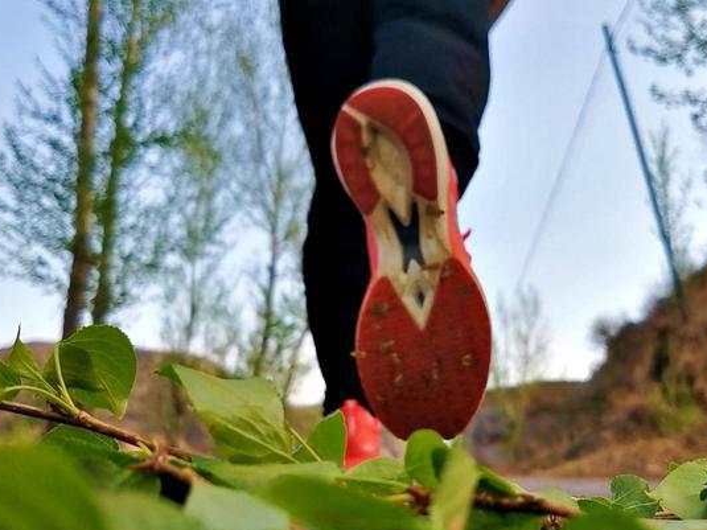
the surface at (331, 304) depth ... 1.36 m
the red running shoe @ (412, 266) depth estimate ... 1.11 m
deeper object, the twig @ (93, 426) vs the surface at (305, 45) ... the surface at (305, 45)
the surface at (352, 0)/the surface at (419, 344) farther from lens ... the surface at (352, 0)
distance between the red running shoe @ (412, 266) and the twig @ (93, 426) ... 0.66 m
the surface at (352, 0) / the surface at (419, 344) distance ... 0.49 m
